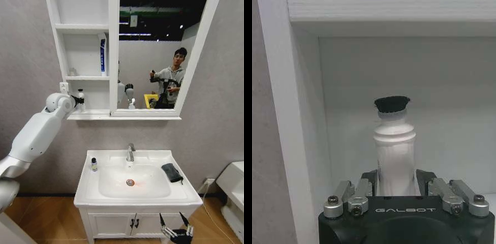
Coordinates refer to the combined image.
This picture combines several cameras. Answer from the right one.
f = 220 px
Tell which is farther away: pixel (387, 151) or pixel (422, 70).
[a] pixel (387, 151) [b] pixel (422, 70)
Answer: b
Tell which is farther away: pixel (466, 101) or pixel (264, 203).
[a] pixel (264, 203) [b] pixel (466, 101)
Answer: a
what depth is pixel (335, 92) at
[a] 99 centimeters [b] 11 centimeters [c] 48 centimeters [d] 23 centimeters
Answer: d
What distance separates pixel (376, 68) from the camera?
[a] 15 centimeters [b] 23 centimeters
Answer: b
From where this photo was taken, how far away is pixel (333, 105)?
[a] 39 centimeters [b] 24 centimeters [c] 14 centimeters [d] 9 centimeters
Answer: b
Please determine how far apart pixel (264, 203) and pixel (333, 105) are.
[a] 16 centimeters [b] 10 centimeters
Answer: a
